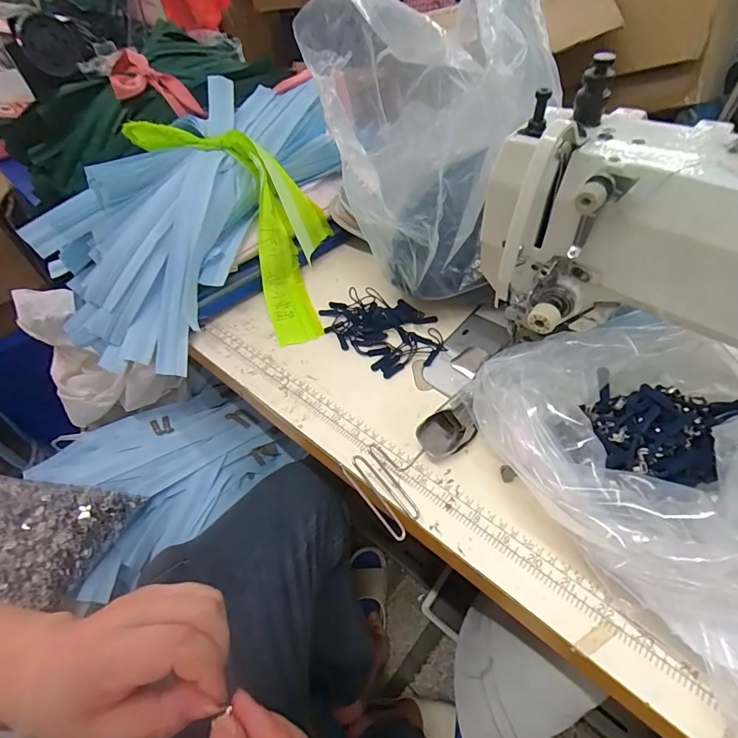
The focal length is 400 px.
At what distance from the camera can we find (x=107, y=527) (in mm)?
509

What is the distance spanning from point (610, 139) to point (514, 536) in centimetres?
28.6

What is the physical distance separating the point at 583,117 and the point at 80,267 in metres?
0.499

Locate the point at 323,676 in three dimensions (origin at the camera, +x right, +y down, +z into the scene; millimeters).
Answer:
(-73, 492, 642)

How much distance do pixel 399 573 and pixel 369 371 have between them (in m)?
0.692

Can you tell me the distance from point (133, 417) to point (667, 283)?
691 mm

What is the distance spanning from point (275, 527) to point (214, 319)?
27.2 cm

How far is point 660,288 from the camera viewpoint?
0.261 metres

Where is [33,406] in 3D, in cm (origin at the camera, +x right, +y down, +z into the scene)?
(-75.8, 8.5, 90.8)

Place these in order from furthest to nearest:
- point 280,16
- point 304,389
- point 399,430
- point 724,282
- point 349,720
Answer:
1. point 280,16
2. point 349,720
3. point 304,389
4. point 399,430
5. point 724,282

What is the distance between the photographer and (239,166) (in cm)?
50.0

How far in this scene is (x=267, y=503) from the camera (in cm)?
53.6

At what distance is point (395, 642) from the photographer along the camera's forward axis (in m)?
0.860

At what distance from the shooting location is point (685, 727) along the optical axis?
239 mm

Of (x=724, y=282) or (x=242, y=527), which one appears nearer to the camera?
(x=724, y=282)

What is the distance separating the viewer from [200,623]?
0.237 m

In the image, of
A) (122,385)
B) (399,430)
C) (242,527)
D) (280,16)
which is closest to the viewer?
(399,430)

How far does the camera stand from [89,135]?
0.522 metres

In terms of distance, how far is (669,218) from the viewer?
23.2 centimetres

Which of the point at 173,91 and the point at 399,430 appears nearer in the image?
the point at 399,430

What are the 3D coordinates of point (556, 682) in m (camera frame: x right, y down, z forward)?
(0.179, 0.299, 0.383)

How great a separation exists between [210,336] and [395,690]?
799 millimetres

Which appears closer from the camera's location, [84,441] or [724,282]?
[724,282]
